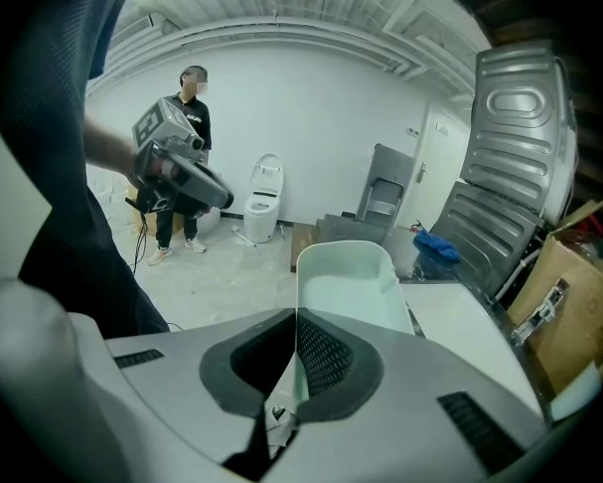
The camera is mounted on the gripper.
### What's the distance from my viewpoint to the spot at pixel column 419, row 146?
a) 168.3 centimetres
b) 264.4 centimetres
a) 168.3 centimetres

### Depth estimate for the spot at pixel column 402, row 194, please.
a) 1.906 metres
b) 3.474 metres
a) 1.906 metres

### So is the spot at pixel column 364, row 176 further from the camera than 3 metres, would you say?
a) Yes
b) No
b) No

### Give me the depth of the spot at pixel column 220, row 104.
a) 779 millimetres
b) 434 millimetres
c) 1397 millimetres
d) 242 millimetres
c) 1397 millimetres

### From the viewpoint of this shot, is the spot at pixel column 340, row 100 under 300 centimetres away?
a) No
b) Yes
b) Yes

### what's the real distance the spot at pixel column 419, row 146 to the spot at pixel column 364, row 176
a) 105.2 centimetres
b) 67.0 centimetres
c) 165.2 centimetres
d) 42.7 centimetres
a) 105.2 centimetres

